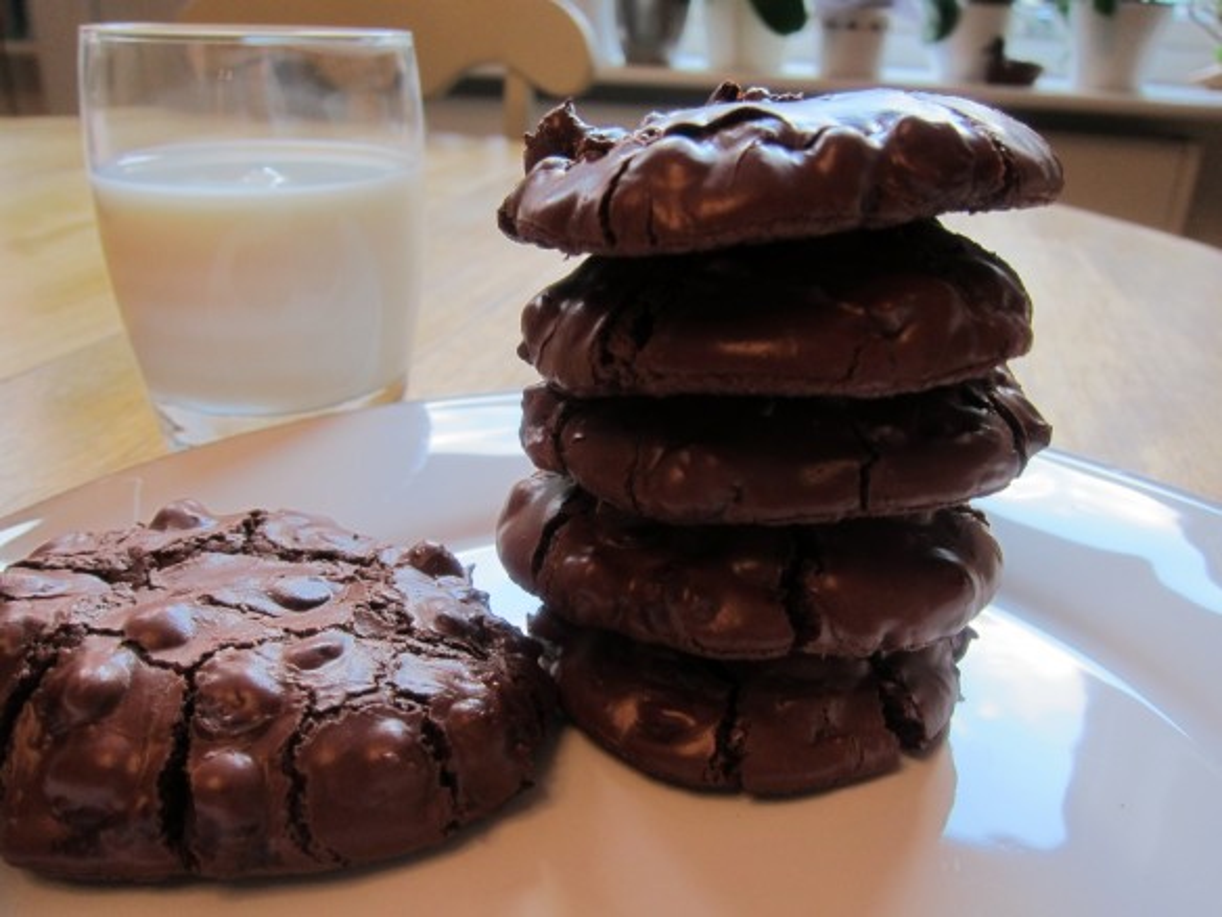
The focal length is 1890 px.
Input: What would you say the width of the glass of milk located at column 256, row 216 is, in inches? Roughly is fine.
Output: Approx. 3 inches
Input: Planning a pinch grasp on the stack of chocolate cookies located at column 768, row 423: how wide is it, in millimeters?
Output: Approx. 83 millimeters
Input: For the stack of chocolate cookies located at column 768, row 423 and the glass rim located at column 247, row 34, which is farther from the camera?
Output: The glass rim
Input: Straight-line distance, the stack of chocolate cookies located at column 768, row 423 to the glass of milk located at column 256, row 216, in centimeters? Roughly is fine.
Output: Approx. 15 centimeters
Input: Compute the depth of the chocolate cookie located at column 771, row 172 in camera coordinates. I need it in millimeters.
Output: Approx. 276 millimeters
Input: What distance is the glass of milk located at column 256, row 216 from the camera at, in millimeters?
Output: Approx. 408 millimeters
